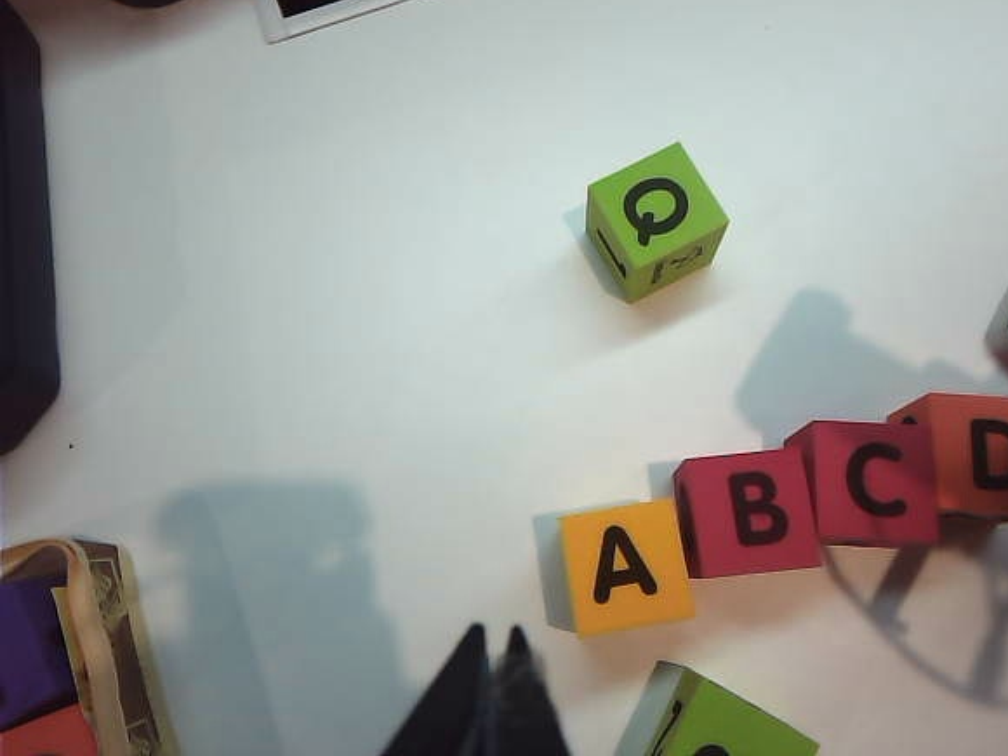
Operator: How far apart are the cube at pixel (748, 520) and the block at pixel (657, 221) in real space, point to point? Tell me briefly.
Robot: Close to 0.144 meters.
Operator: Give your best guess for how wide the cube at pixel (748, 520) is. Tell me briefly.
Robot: Looks like 0.055 meters.
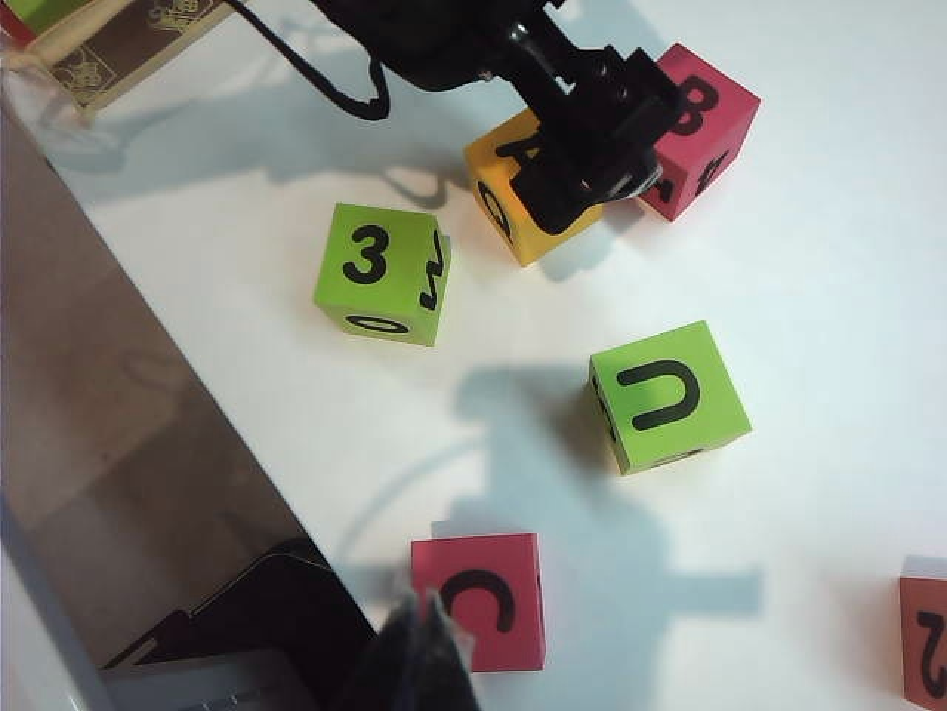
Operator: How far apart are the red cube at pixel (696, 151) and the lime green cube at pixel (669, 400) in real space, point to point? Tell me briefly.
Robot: Close to 0.117 meters.
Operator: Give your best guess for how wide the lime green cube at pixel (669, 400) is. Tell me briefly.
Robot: Looks like 0.054 meters.
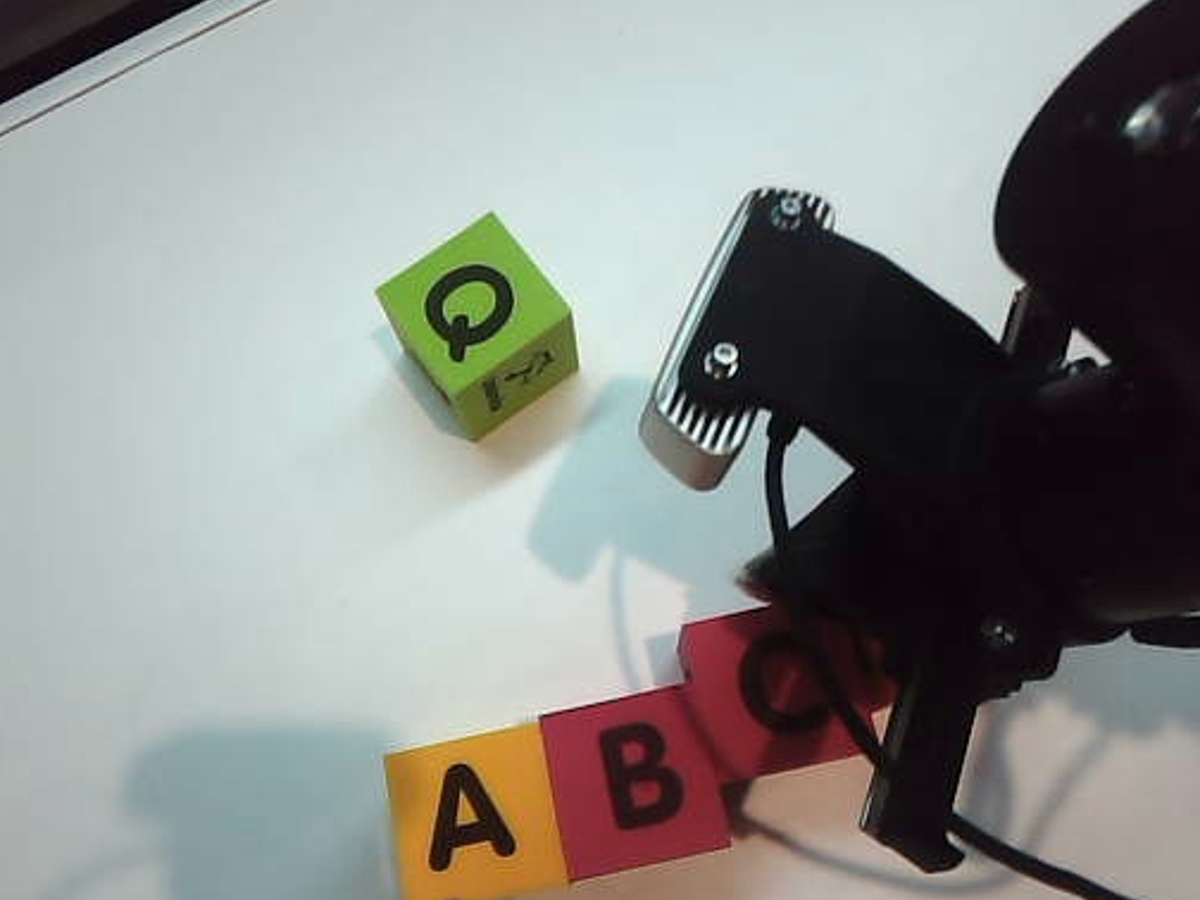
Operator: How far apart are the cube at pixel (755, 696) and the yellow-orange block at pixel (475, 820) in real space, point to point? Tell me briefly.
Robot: Close to 0.095 meters.
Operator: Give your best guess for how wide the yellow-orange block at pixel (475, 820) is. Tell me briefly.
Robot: Looks like 0.048 meters.
